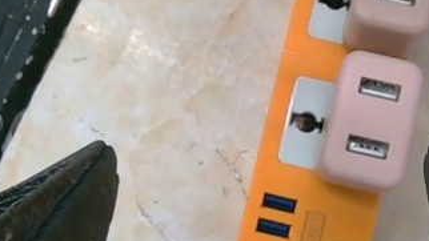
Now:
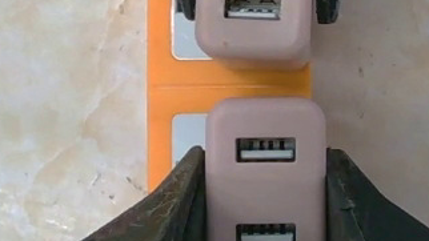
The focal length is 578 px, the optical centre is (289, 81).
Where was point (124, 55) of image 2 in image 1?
[228, 51]
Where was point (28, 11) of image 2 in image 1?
[157, 6]
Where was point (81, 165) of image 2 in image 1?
[180, 134]
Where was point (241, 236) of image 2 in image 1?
on the gripper
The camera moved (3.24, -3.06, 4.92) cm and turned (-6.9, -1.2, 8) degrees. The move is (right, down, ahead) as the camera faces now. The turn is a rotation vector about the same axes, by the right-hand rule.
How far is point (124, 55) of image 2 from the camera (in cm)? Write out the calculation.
In image 1: (228, 51)
Lens distortion: small
Corrected for the turn = (228, 51) rotated by (6.9, 1.2, -8) degrees = (231, -11)
Disparity in x = 231 - 124 = 107 px
Pixels from centre = 231 - 289 = -58 px
Depth = (focal length × move right - pixels from centre × move ahead) / disparity = (578 × 3.24 - (-58) × 4.92) / 107 = (1872.72 - (-285.36)) / 107 = 2158.08 / 107 = 20.2 cm
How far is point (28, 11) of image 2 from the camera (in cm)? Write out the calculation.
In image 1: (157, 6)
Lens distortion: small
Corrected for the turn = (157, 6) rotated by (6.9, 1.2, -8) degrees = (153, -47)
Disparity in x = 153 - 28 = 125 px
Pixels from centre = 153 - 289 = -136 px
Depth = (focal length × move right - pixels from centre × move ahead) / disparity = (578 × 3.24 - (-136) × 4.92) / 125 = (1872.72 - (-669.12)) / 125 = 2541.84 / 125 = 20.3 cm
